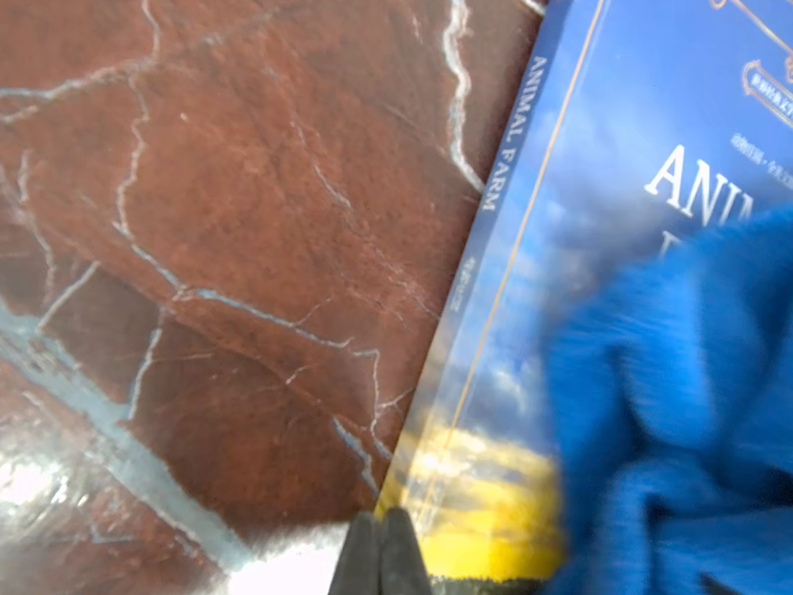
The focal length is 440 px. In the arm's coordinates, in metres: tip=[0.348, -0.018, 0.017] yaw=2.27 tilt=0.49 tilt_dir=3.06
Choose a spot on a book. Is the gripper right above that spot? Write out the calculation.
Book: pixel (692, 113)
Going straight down, the gripper lands at: (367, 505)
Gap right in the image ≈ 0.085 m
Gap up in the image ≈ 0.089 m
Image right, in the arm's axes = (cos(yaw), sin(yaw)) = (cos(2.27), sin(2.27)) = (-0.644, 0.765)
Image up, in the arm's axes = (-sin(yaw), cos(yaw)) = (-0.765, -0.644)
Move = gap right × image right + gap up × image up = 0.085 × (-0.644, 0.765) + 0.089 × (-0.765, -0.644) = (-0.123, 0.008) m
Goal = tip + move = (0.348, -0.018) + (-0.123, 0.008) = (0.225, -0.010) m
Length of the move = √((-0.123)² + 0.008²) = 0.123 m
Lined up (within 0.02 m)? 0.123 ≥ 0.02, so no
